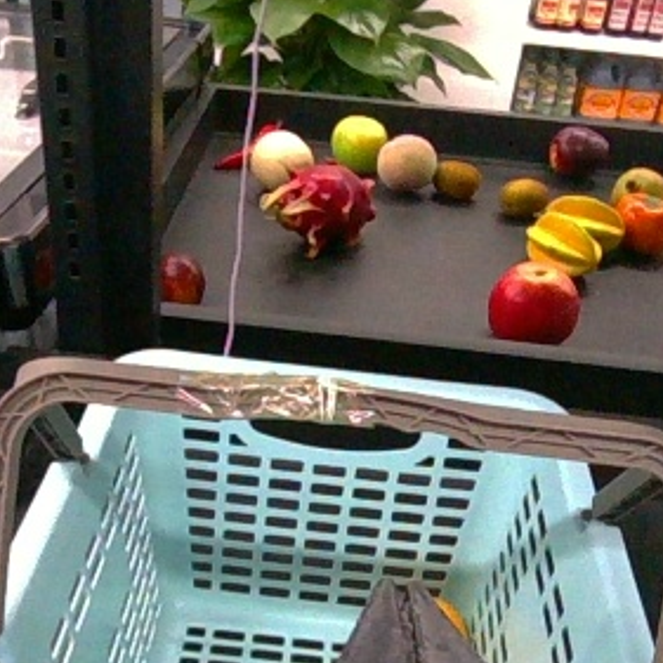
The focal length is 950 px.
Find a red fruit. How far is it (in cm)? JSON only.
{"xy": [532, 303], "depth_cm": 100.8}
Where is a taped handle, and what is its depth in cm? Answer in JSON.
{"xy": [50, 383], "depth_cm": 37.2}
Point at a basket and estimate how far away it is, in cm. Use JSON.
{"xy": [161, 631], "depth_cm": 65.7}
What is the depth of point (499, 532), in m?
0.62
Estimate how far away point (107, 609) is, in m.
0.54
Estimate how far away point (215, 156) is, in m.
1.43
